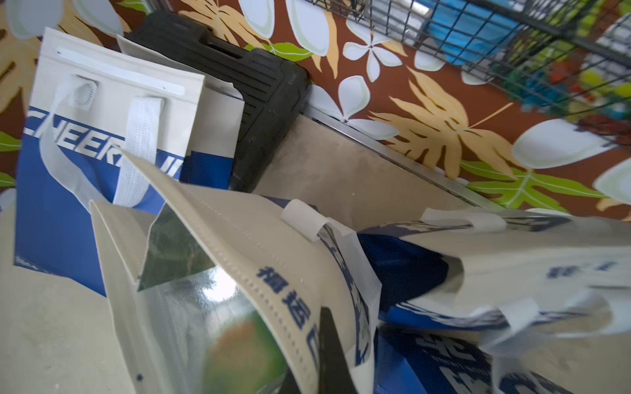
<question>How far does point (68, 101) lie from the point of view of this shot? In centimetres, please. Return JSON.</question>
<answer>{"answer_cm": 24.3}</answer>
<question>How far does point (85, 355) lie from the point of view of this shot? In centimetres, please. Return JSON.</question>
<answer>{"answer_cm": 32.3}</answer>
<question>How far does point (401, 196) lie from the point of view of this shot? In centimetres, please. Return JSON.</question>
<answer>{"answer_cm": 42.3}</answer>
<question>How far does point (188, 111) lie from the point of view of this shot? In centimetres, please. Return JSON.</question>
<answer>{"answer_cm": 23.2}</answer>
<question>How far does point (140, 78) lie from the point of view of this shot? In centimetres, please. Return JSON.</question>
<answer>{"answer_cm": 24.0}</answer>
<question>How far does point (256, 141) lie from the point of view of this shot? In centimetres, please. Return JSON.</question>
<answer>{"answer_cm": 36.4}</answer>
